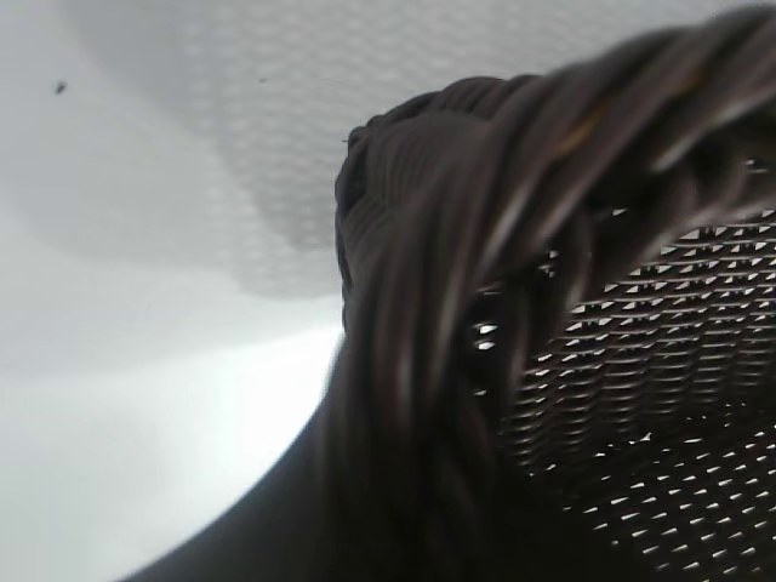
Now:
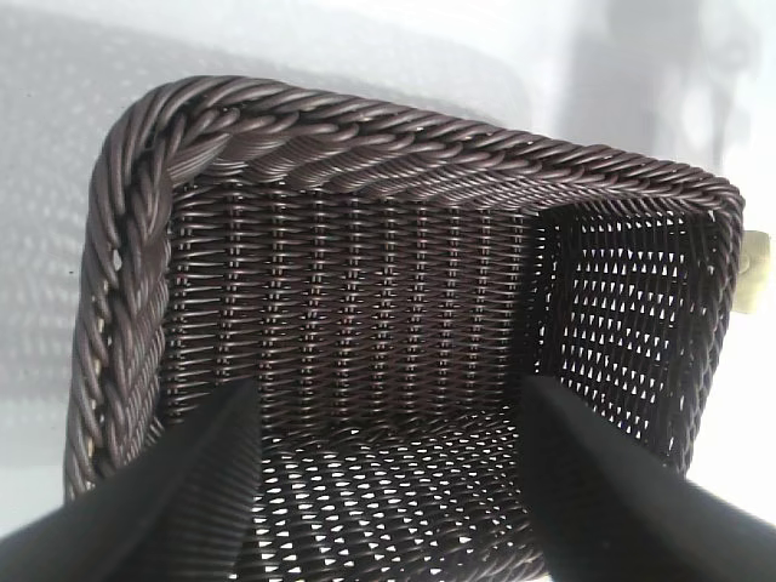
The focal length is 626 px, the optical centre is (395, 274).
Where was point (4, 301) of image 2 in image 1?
[247, 127]
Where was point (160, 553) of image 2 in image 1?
on the gripper
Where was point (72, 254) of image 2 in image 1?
[329, 109]
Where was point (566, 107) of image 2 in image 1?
out of view
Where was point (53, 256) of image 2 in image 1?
[313, 104]
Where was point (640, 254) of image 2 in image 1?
out of view
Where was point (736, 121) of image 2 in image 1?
out of view
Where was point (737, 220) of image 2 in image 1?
out of view
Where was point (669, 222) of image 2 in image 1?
out of view
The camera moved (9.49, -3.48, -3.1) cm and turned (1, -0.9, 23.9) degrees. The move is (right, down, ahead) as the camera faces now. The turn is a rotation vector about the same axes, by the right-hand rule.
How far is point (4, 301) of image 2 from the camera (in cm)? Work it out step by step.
Same point in image 1: (247, 127)
Lens distortion: small
Without the rotation = (247, 127) rotated by (-1, 0.9, -23.9) degrees = (213, 209)
Shift in x = 213 − 4 = 209 px
Pixels from centre = 213 − 395 = -182 px
Depth = (focal length × move right − pixels from centre × move ahead) ÷ shift = (626 × 9.49 − (-182) × (-3.1)) ÷ 209 = (5940.74 − 564.2) ÷ 209 = 5376.54 ÷ 209 = 25.7 cm
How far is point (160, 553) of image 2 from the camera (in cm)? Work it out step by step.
Same point in image 1: it moves with the camera, so can't triangulate
Estimated depth ≈ 7.0 cm
